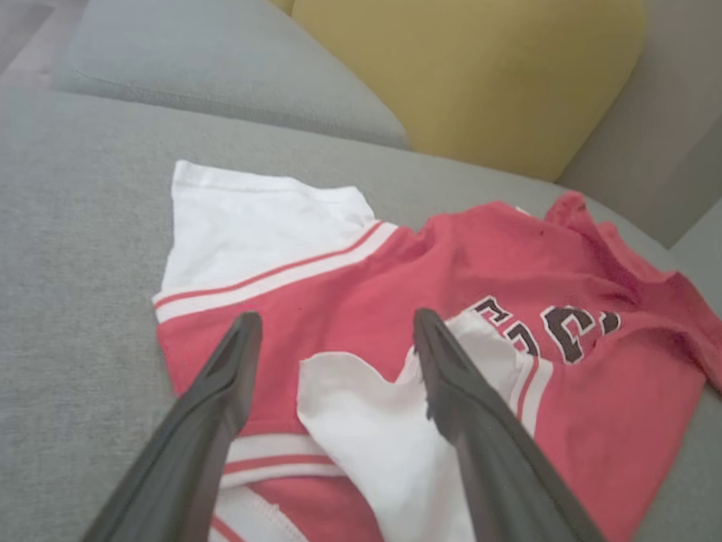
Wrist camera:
The camera sees the spot at (536, 133) at a depth of 0.718m.
The spot at (712, 406) appears at a camera distance of 0.301m.
Of the spot at (22, 494) and the spot at (568, 384), the shallower in depth is the spot at (22, 494).
From where the picture was taken, the spot at (112, 154) is about 0.253m away.
In this image, the depth of the spot at (236, 505) is roughly 0.130m.
